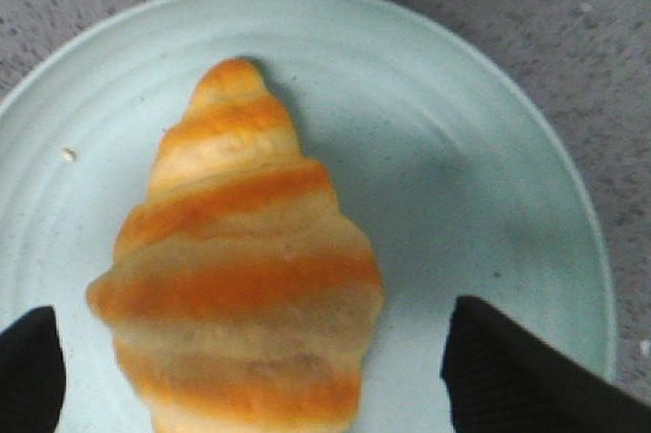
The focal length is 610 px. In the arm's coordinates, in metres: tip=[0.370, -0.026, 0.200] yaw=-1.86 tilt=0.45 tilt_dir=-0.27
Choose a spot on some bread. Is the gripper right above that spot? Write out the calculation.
Bread: at (238, 294)
Where the gripper would land: (265, 318)
Error right in the picture ≈ -0.007 m
Error up in the picture ≈ 0.006 m
Picture right, in the arm's axes = (cos(yaw), sin(yaw)) = (cos(-1.86), sin(-1.86)) = (-0.285, -0.958)
Picture up, in the arm's axes = (-sin(yaw), cos(yaw)) = (0.958, -0.285)
Move = error right · picture right + error up · picture up = -0.007 · (-0.285, -0.958) + 0.006 · (0.958, -0.285) = (0.008, 0.005) m
Goal = tip + move = (0.370, -0.026) + (0.008, 0.005) = (0.378, -0.021) m
Length of the move = √(0.008² + 0.005²) = 0.009 m
Lined up (within 0.02 m)? 0.009 < 0.02, so yes
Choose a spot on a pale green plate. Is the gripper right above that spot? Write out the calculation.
Pale green plate: at (457, 130)
Where the gripper would land: (265, 318)
Error right in the picture ≈ 0.066 m
Error up in the picture ≈ 0.054 m
Picture right, in the arm's axes = (cos(yaw), sin(yaw)) = (cos(-1.86), sin(-1.86)) = (-0.285, -0.958)
Picture up, in the arm's axes = (-sin(yaw), cos(yaw)) = (0.958, -0.285)
Move = error right · picture right + error up · picture up = 0.066 · (-0.285, -0.958) + 0.054 · (0.958, -0.285) = (0.033, -0.079) m
Goal = tip + move = (0.370, -0.026) + (0.033, -0.079) = (0.403, -0.105) m
Length of the move = √(0.033² + (-0.079)²) = 0.086 m
Lined up (within 0.02 m)? 0.086 ≥ 0.02, so no
